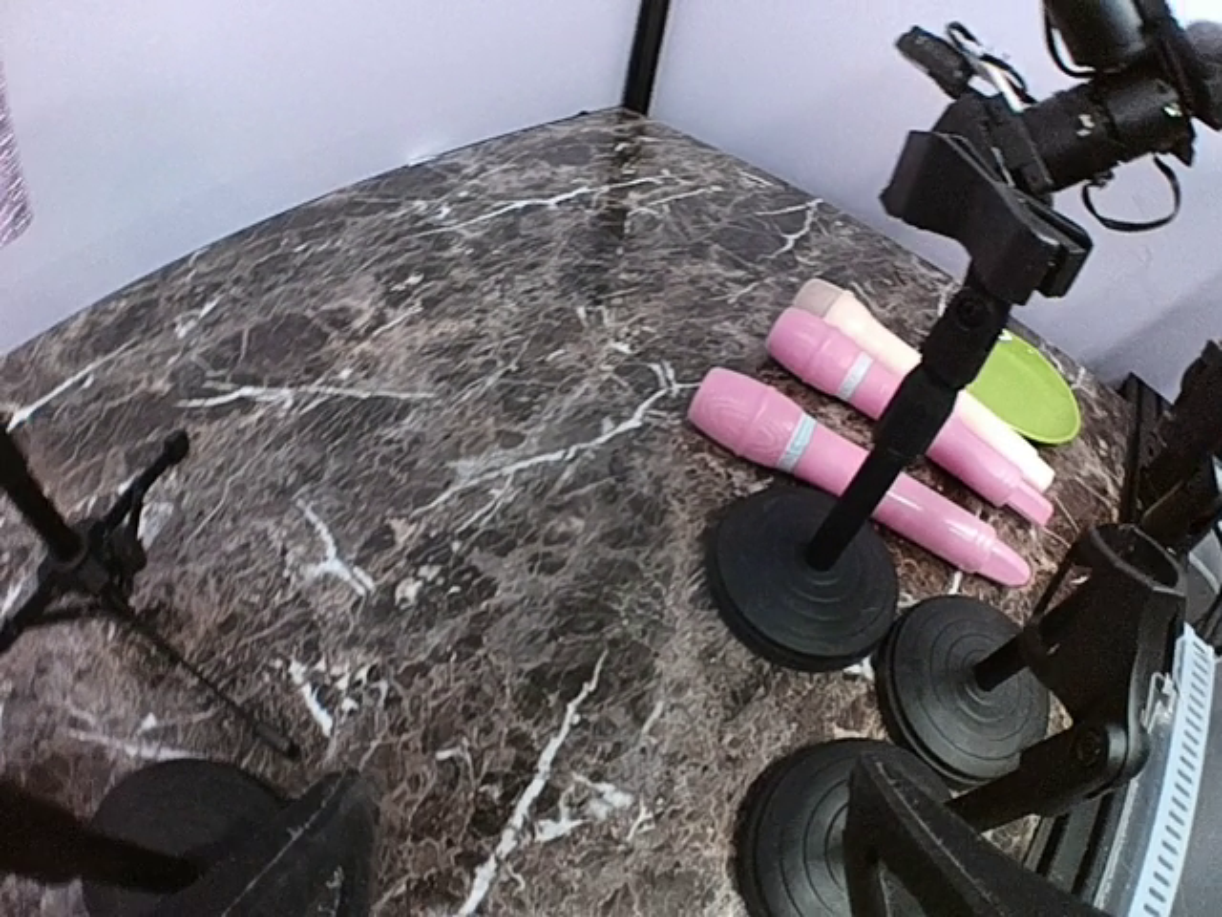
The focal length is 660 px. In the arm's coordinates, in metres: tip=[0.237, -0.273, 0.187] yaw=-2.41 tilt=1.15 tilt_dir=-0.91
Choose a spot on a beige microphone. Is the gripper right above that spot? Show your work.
Beige microphone: pixel (821, 297)
Where the gripper would land: (535, 889)
Error right in the image ≈ 0.182 m
Error up in the image ≈ 0.364 m
Image right, in the arm's axes = (cos(yaw), sin(yaw)) = (cos(-2.41), sin(-2.41)) = (-0.744, -0.668)
Image up, in the arm's axes = (-sin(yaw), cos(yaw)) = (0.668, -0.744)
Move = error right × image right + error up × image up = 0.182 × (-0.744, -0.668) + 0.364 × (0.668, -0.744) = (0.108, -0.392) m
New position = tip + move = (0.237, -0.273) + (0.108, -0.392) = (0.345, -0.665) m
Length of the move = √(0.108² + (-0.392)²) = 0.407 m
Lined up (within 0.02 m)? 0.407 ≥ 0.02, so no
